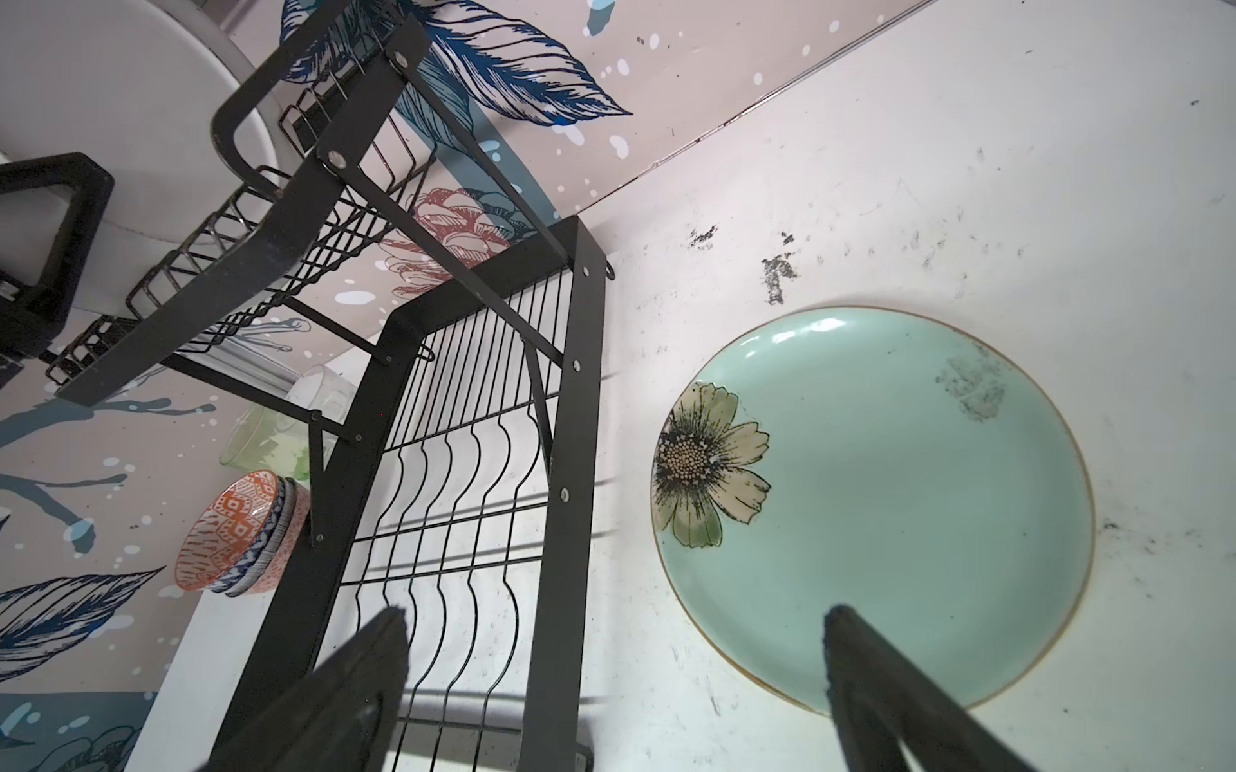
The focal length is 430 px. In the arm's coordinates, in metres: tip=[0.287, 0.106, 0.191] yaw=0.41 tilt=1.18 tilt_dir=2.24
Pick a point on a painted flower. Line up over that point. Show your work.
Painted flower: at (702, 480)
Where the gripper would land: (787, 674)
Error right in the image ≈ -0.031 m
Error up in the image ≈ 0.099 m
Image right, in the arm's axes = (cos(yaw), sin(yaw)) = (cos(0.41), sin(0.41)) = (0.917, 0.399)
Image up, in the arm's axes = (-sin(yaw), cos(yaw)) = (-0.399, 0.917)
Move = error right × image right + error up × image up = -0.031 × (0.917, 0.399) + 0.099 × (-0.399, 0.917) = (-0.068, 0.078) m
Target = tip + move = (0.287, 0.106) + (-0.068, 0.078) = (0.219, 0.184) m
Distance to move = √((-0.068)² + 0.078²) = 0.103 m
Lined up to begin with (within 0.02 m)? 0.103 ≥ 0.02, so no
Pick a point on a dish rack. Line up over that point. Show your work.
Dish rack: at (465, 448)
Where the gripper would land: (787, 674)
Error right in the image ≈ -0.262 m
Error up in the image ≈ 0.186 m
Image right, in the arm's axes = (cos(yaw), sin(yaw)) = (cos(0.41), sin(0.41)) = (0.917, 0.399)
Image up, in the arm's axes = (-sin(yaw), cos(yaw)) = (-0.399, 0.917)
Move = error right × image right + error up × image up = -0.262 × (0.917, 0.399) + 0.186 × (-0.399, 0.917) = (-0.314, 0.066) m
Target = tip + move = (0.287, 0.106) + (-0.314, 0.066) = (-0.027, 0.172) m
Distance to move = √((-0.314)² + 0.066²) = 0.321 m
Lined up to begin with (within 0.02 m)? 0.321 ≥ 0.02, so no
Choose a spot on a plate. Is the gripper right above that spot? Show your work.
Plate: at (869, 473)
Where the gripper would land: (787, 674)
Error right in the image ≈ 0.060 m
Error up in the image ≈ 0.083 m
Image right, in the arm's axes = (cos(yaw), sin(yaw)) = (cos(0.41), sin(0.41)) = (0.917, 0.399)
Image up, in the arm's axes = (-sin(yaw), cos(yaw)) = (-0.399, 0.917)
Move = error right × image right + error up × image up = 0.060 × (0.917, 0.399) + 0.083 × (-0.399, 0.917) = (0.022, 0.100) m
Target = tip + move = (0.287, 0.106) + (0.022, 0.100) = (0.309, 0.206) m
Distance to move = √(0.022² + 0.100²) = 0.102 m
Lined up (within 0.02 m)? 0.102 ≥ 0.02, so no
